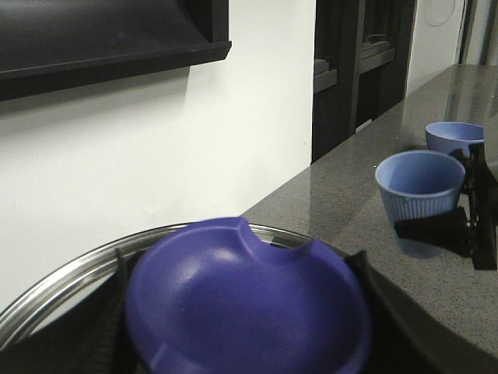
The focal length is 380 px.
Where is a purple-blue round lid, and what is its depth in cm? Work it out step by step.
Position in the image: (222, 301)
Opposite edges: (127, 295), (362, 295)
Apparent span = 362 − 127 = 235 px
Physical span ≈ 5.4 cm
Distance from the camera = focal length × physical span ÷ apparent span = 380 × 5.4 ÷ 235 = 8.7 cm
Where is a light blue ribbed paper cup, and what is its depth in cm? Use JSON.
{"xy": [419, 182], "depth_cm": 44.0}
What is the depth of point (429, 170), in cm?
43.4
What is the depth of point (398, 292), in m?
0.087
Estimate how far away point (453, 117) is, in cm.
123.5
